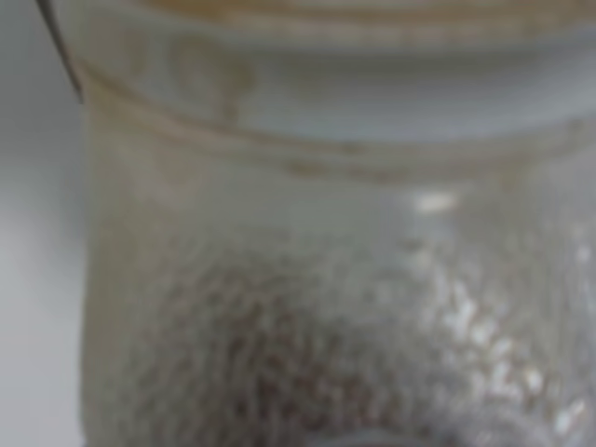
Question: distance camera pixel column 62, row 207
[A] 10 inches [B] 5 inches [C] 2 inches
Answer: A

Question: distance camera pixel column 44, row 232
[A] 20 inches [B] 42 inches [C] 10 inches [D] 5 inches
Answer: C

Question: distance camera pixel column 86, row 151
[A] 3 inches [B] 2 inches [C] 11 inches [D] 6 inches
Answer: C

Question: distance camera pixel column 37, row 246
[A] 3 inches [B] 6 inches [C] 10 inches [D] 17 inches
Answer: C

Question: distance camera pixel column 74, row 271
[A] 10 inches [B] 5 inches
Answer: A

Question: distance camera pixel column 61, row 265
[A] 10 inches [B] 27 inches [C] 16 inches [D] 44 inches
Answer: A

